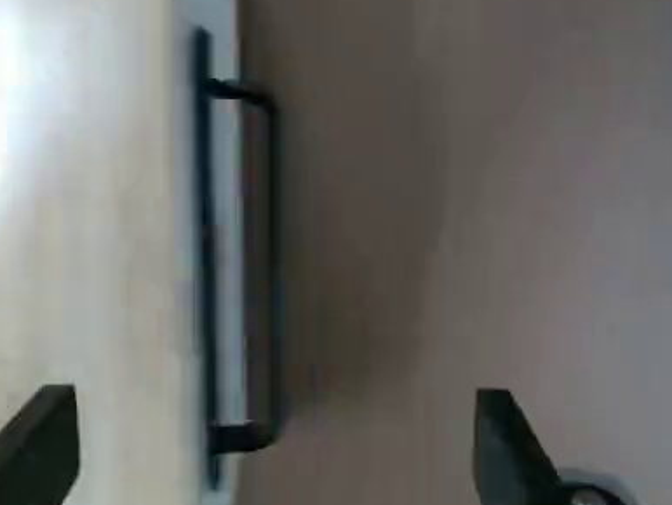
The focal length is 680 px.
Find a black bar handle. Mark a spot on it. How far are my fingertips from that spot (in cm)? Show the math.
Where the fingertips would meet: at (280, 397), depth: about 15.6 cm
Black bar handle: at (227, 437), depth: about 29.5 cm
Forward = object depth - fingertip depth = 29.5 - 15.6 = 13.9 cm
Right of the fingertips: about -3.1 cm
Down from the fingertips: about 6.3 cm
Straight-line distance = sqrt(forward^2 + right^2 + down^2) = sqrt(13.9^2 + (-3.1)^2 + 6.3^2) = 15.6 cm
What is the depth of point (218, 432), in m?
0.29
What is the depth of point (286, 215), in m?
0.43
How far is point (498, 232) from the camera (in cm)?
43.5
